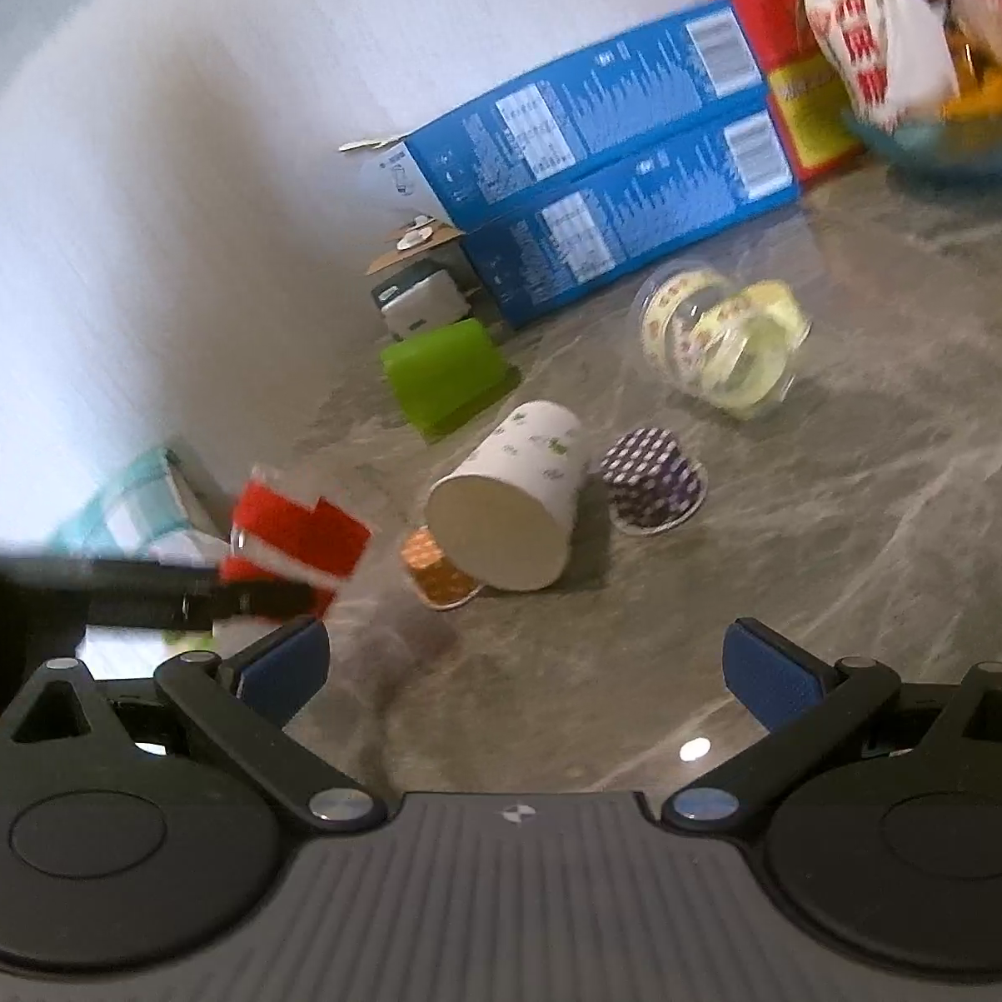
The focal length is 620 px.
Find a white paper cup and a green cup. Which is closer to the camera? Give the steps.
White paper cup: at (504, 515), depth: about 27.9 cm
Green cup: at (444, 376), depth: about 47.3 cm
Comparison: 27.9 < 47.3
Answer: white paper cup
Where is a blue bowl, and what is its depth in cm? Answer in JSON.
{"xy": [976, 150], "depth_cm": 31.2}
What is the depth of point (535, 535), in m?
0.280
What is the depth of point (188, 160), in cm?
65.2
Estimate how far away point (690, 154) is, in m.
0.482
